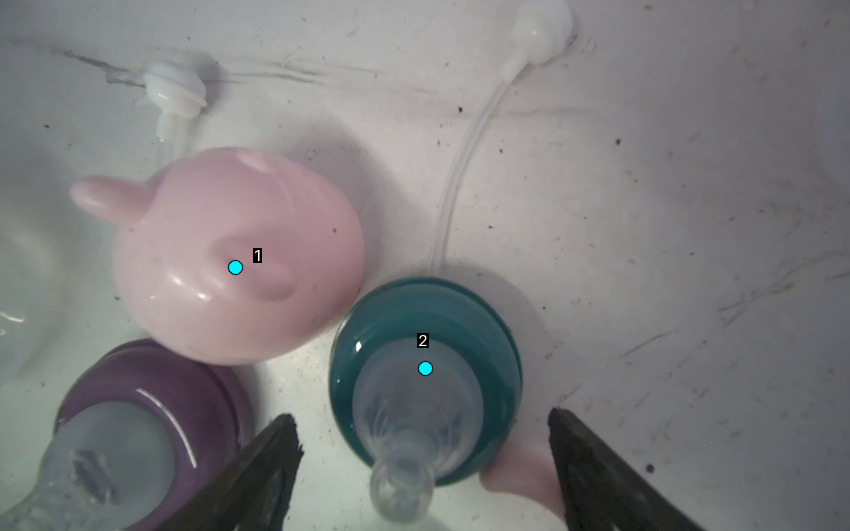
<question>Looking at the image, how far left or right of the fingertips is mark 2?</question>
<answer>0.001 m to the right</answer>
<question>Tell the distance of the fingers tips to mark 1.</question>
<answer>0.070 m</answer>
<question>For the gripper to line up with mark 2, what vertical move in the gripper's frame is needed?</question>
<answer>0.021 m up</answer>
